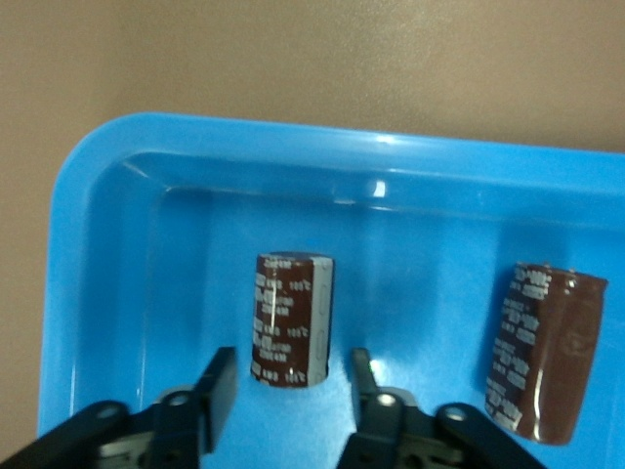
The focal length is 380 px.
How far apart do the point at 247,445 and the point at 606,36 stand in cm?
22.6

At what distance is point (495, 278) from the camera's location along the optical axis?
0.15 metres

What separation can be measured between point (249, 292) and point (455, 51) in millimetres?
131

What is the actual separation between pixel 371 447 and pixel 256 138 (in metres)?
0.10

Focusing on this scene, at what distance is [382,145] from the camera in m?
0.12

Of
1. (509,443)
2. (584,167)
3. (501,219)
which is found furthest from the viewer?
(501,219)

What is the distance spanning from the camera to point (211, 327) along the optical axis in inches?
6.31

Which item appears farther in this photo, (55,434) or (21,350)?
(21,350)

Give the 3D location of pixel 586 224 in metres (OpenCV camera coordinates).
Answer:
(0.109, -0.006, 0.152)

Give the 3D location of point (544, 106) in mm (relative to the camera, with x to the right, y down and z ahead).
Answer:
(94, -54, 154)

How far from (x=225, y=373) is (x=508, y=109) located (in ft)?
0.50

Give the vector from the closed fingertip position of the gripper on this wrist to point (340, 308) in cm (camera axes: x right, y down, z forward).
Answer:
(2.1, -3.3, -0.6)

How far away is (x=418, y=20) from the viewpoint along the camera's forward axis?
15.4cm

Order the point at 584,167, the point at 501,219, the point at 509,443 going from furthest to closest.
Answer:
the point at 501,219, the point at 584,167, the point at 509,443

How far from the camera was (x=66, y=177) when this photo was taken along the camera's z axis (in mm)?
129

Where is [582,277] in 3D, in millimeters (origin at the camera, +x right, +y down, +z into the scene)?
(92, 13, 129)

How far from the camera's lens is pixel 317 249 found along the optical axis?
0.16 m

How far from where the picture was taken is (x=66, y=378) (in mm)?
136

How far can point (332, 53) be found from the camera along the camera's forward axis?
0.15 meters

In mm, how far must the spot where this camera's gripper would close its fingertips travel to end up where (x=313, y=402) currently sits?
13

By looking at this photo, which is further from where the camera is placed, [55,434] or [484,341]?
[484,341]

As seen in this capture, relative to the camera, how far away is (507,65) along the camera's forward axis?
15.4 centimetres

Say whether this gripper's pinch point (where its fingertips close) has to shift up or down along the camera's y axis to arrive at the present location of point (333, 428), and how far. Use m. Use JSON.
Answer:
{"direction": "down", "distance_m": 0.019}

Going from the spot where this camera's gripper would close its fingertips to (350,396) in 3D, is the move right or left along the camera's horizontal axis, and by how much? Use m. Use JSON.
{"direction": "right", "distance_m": 0.025}

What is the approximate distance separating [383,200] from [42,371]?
141 millimetres

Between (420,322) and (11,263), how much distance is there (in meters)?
0.18

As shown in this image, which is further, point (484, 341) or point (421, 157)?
point (484, 341)
